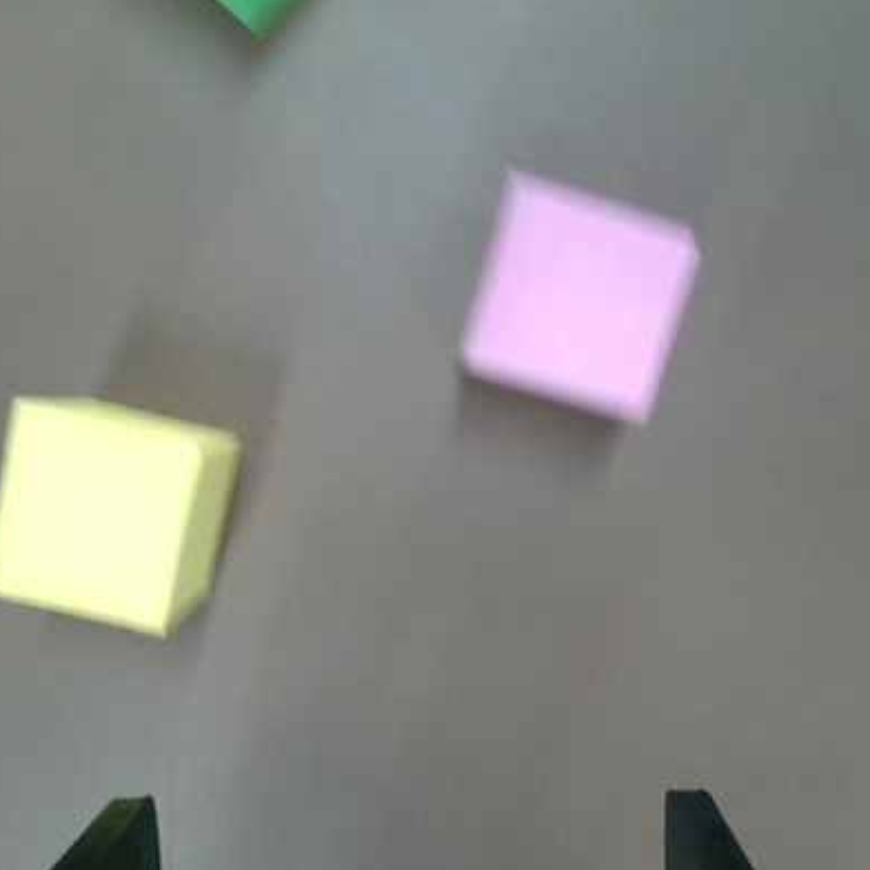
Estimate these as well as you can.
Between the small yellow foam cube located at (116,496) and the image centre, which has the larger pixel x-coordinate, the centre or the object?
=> the centre
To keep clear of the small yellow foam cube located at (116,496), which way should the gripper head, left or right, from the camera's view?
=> right
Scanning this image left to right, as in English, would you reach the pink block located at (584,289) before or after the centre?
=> after
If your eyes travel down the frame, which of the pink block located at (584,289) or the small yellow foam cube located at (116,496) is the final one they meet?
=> the small yellow foam cube
